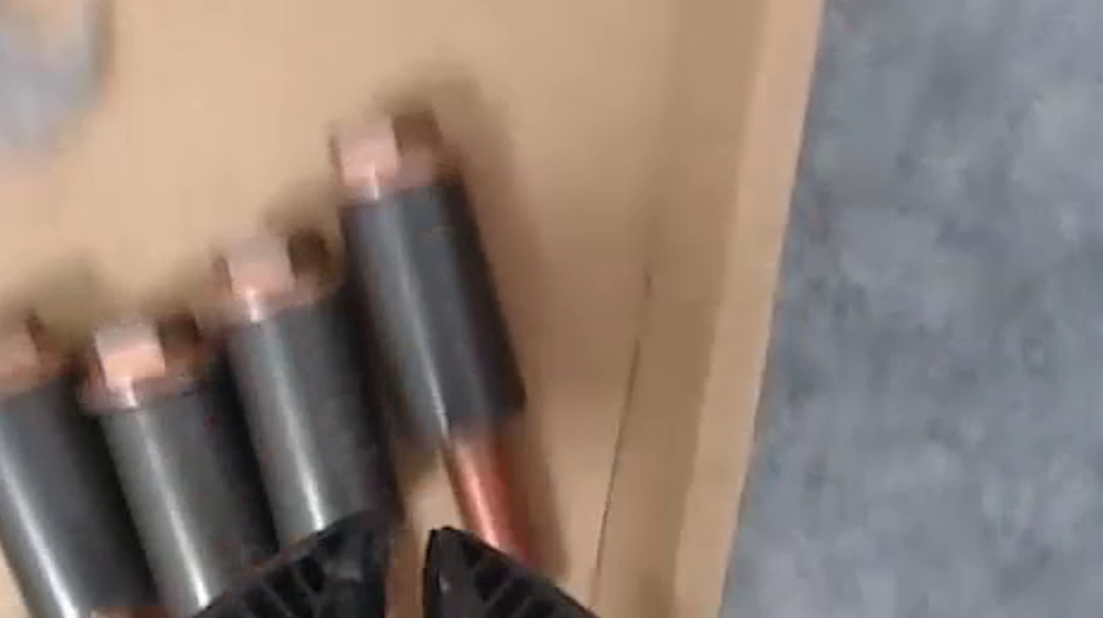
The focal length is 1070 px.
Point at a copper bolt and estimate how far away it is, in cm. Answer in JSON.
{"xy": [387, 151], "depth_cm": 14.7}
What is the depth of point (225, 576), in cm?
15.1
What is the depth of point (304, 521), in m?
0.15
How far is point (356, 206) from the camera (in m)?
0.15
